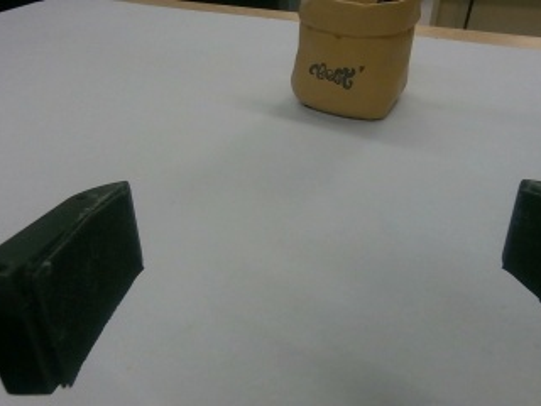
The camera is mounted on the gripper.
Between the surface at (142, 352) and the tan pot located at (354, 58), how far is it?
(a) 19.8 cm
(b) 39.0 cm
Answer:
a
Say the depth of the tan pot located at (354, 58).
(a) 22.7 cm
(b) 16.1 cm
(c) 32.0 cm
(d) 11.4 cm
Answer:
a
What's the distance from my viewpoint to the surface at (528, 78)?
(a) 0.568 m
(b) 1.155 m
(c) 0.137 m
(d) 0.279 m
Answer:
d
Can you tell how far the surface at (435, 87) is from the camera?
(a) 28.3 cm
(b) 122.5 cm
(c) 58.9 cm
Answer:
a
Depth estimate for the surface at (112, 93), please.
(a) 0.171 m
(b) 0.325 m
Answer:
b
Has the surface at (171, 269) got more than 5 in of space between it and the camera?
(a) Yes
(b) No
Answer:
a
